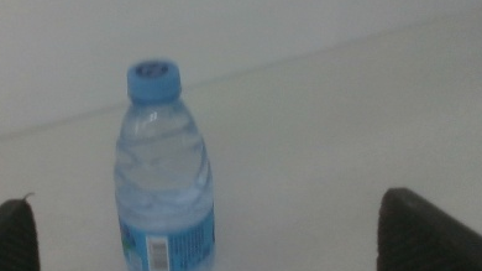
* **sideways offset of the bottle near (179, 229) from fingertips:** left: 1 cm
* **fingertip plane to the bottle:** 21 cm
